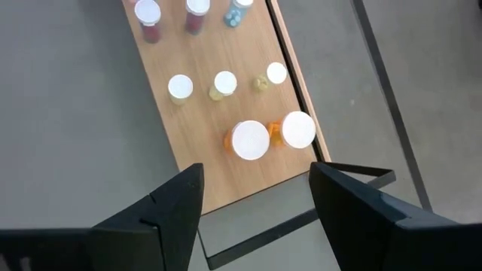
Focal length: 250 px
Q: How far does the hand have to reach forward to get level with the pink medicine bottle at (147, 23)? (Unit: centimetres)
A: about 18.9 cm
Q: gap between jaw tips and the white cap at (250, 139)? (Unit: centimetres)
A: about 16.9 cm
Q: How far do I need to slide sideways to line up with the pink medicine bottle at (147, 23)? (Unit: centimetres)
A: left: 10.8 cm
Q: How much should the hand move up or down, in its own frame, to line up with the pink medicine bottle at (147, 23)? (Unit: centimetres)
A: up: 7.6 cm
